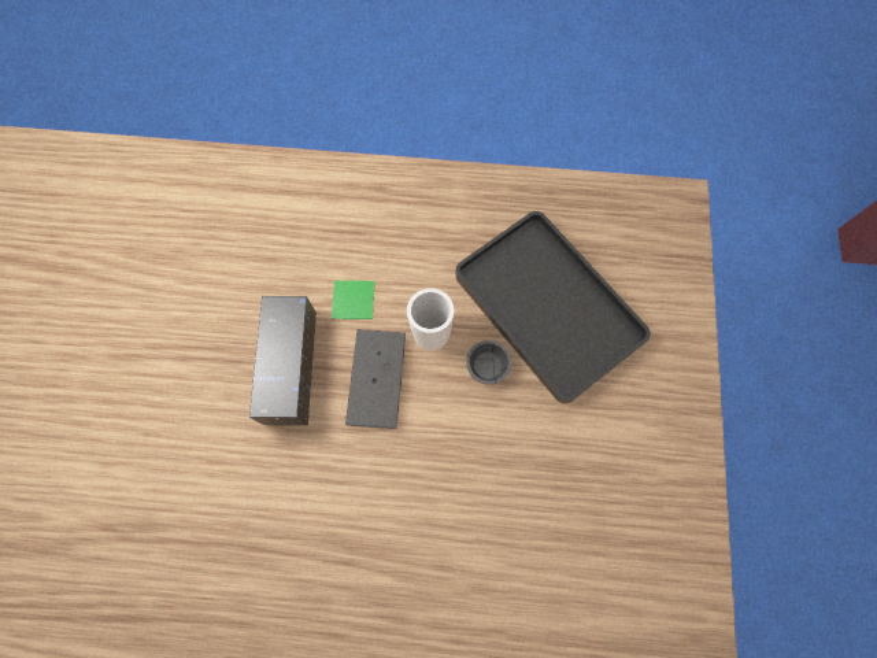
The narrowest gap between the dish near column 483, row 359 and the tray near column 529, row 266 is 1 cm.
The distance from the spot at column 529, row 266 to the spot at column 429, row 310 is 14 cm.
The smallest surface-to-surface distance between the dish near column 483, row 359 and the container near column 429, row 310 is 3 cm.
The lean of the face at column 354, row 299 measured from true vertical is 90 degrees.
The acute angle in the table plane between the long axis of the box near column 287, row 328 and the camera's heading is 1 degree.
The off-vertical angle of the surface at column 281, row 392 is 90 degrees.
